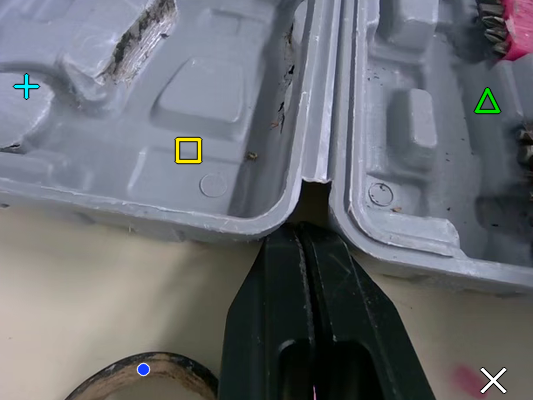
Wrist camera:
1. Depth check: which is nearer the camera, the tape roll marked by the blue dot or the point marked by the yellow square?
the tape roll marked by the blue dot
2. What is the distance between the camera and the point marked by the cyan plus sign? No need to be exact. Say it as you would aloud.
eleven centimetres
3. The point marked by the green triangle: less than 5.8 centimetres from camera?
no
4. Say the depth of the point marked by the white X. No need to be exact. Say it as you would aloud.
nine centimetres
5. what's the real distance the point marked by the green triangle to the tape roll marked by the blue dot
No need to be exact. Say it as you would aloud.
fourteen centimetres
